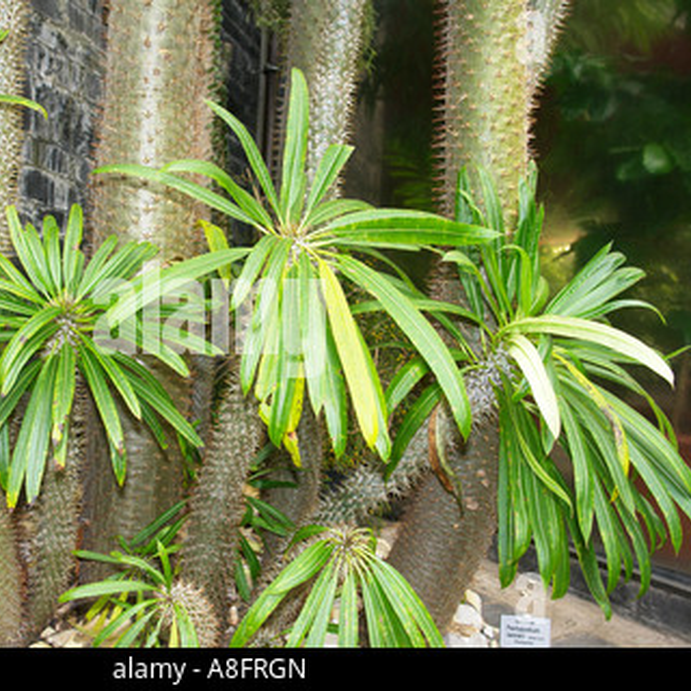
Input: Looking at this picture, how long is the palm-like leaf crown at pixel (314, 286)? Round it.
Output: 0.5 metres
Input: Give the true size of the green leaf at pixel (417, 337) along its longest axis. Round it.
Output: 0.3 metres
